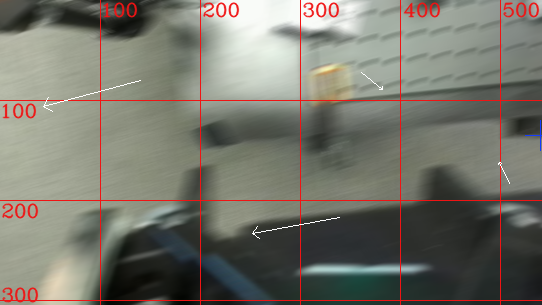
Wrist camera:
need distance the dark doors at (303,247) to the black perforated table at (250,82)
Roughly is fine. 0.7 m
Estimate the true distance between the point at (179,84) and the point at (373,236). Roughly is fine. 0.7 m
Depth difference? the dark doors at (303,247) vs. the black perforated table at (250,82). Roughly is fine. 0.7 m
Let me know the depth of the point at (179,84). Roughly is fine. 1.2 m
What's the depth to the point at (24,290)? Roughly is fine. 1.3 m
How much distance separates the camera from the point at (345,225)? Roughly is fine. 1.2 m
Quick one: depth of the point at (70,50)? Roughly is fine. 1.2 m
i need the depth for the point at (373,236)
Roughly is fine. 1.1 m
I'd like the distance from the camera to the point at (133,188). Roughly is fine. 1.3 m
